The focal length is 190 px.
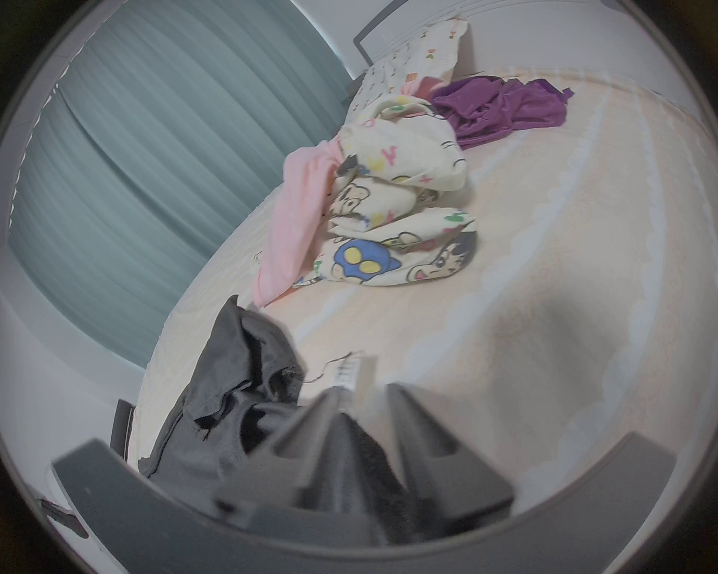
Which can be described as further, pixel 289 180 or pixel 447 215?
pixel 289 180

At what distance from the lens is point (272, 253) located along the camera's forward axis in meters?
0.187

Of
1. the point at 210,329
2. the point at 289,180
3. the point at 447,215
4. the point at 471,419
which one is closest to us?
the point at 471,419

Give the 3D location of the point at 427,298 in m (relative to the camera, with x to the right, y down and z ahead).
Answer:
(0.040, 0.006, 0.108)

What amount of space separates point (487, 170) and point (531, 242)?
9.9cm

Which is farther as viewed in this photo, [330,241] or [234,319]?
[234,319]

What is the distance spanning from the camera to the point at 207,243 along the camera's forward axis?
1.178 meters

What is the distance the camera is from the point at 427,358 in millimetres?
89

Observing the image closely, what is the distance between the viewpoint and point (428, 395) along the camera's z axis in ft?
0.259

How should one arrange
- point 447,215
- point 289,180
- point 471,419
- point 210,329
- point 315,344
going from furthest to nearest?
1. point 210,329
2. point 289,180
3. point 315,344
4. point 447,215
5. point 471,419

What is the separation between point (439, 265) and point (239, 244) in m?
0.626

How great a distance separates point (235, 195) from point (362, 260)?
1418 mm

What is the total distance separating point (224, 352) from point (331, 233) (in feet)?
0.489

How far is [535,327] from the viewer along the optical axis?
2.67 inches

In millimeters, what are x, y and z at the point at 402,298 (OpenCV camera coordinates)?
(27, 7, 117)

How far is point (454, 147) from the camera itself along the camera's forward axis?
0.104 metres

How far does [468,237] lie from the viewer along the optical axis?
97 millimetres

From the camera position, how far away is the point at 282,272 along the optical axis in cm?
17.2

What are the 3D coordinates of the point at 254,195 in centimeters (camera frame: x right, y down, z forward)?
(-71.7, -63.0, 116.1)

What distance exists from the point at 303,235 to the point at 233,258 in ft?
1.455

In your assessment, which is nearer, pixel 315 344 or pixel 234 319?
pixel 315 344

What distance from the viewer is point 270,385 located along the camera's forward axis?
113mm

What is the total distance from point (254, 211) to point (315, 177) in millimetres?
918
